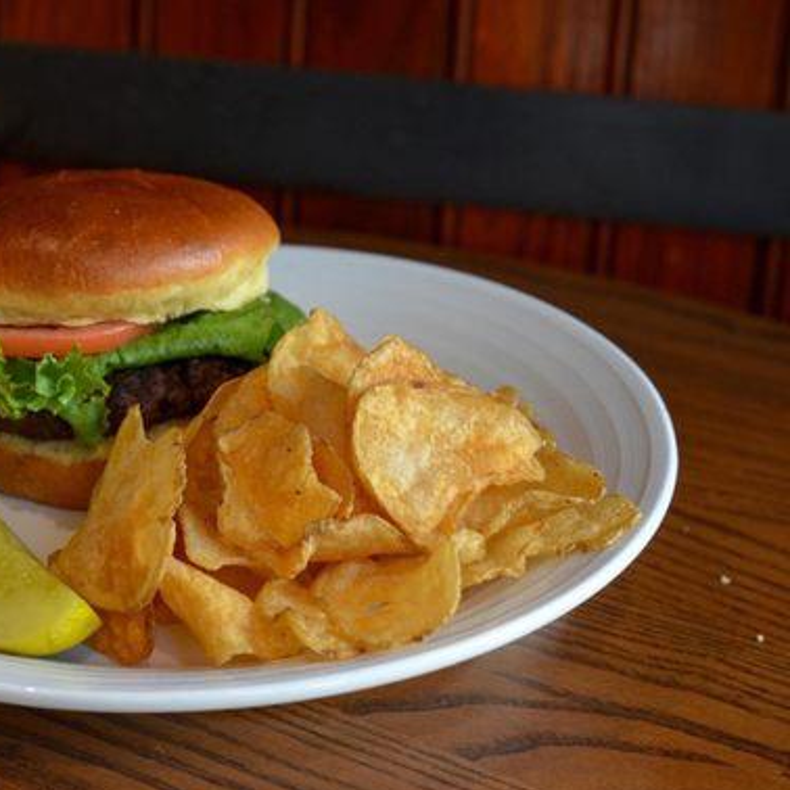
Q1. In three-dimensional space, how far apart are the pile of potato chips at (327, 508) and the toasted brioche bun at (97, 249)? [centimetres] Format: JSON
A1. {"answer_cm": 15.1}

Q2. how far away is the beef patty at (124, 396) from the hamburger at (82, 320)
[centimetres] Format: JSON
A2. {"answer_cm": 2.7}

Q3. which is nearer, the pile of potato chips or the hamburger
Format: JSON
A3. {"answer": "pile of potato chips"}

